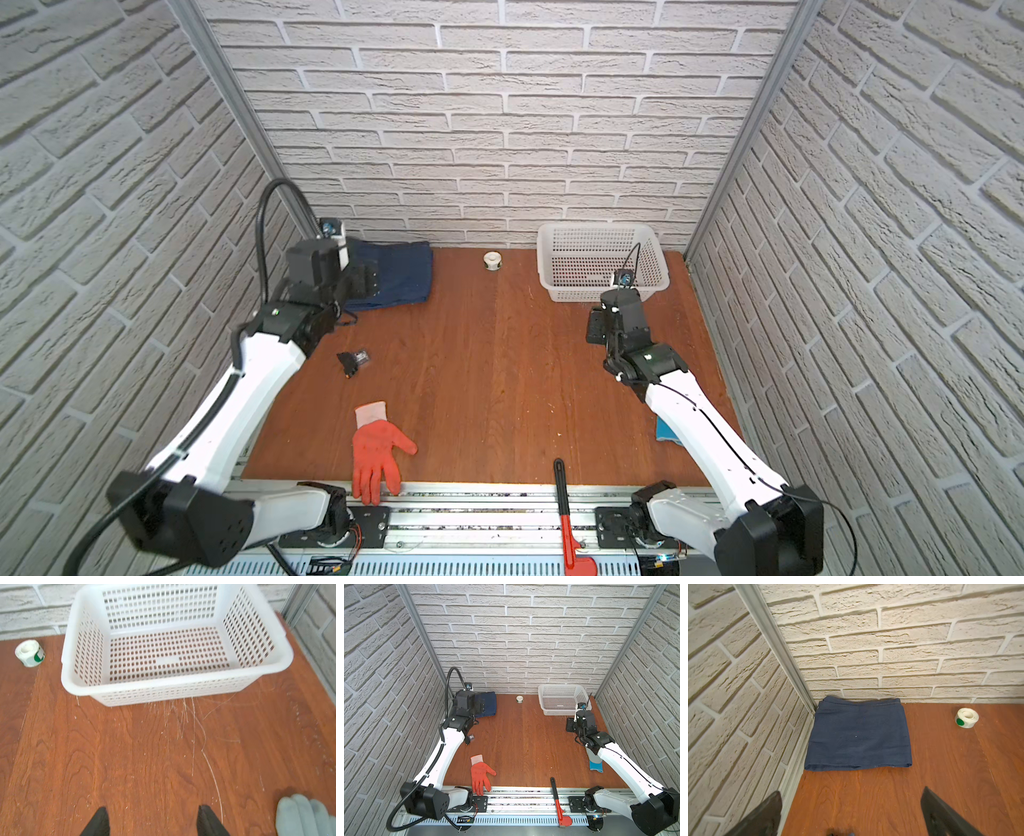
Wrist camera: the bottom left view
How far is the fingertip position from the white basket at x=173, y=682, in inches? Just the number.
8.0
